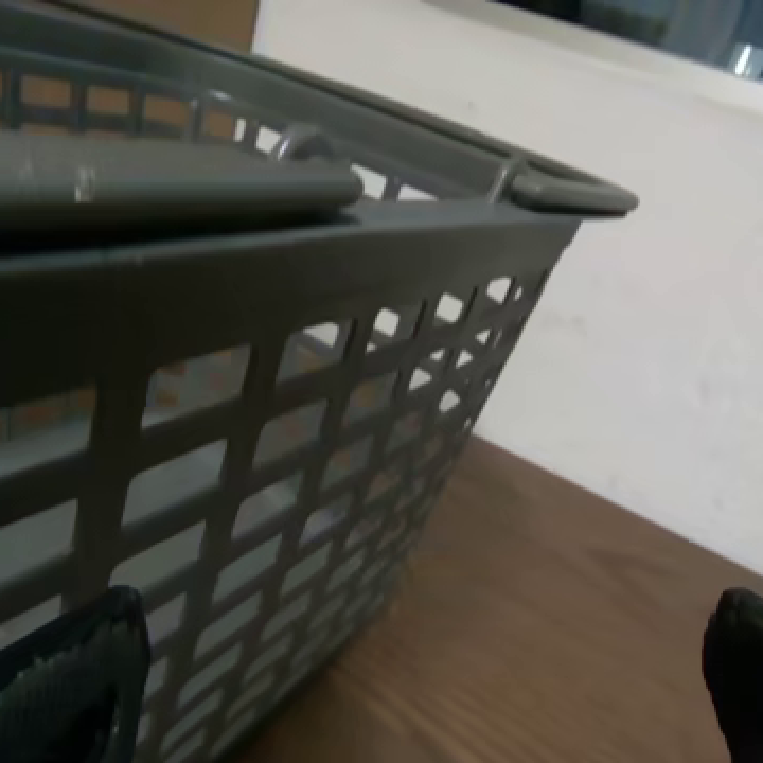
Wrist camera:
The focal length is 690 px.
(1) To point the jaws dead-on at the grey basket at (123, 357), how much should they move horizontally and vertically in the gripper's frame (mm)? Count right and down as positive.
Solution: [-42, -32]
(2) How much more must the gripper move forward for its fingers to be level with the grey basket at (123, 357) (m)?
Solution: 0.020
